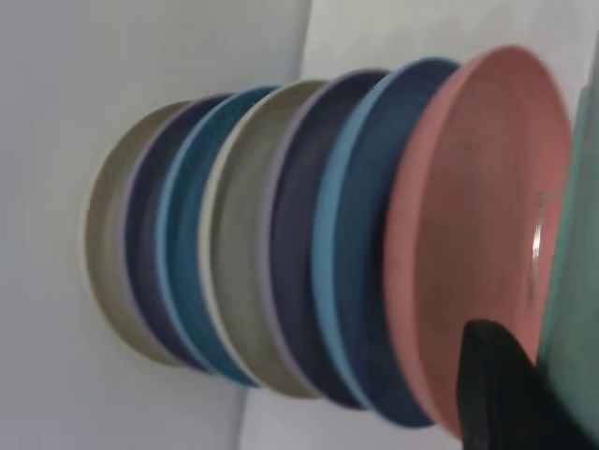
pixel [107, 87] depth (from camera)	45.1 cm.
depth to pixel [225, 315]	30.3 cm.
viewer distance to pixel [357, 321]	26.7 cm.
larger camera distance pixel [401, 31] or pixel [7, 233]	Pixel [401, 31].
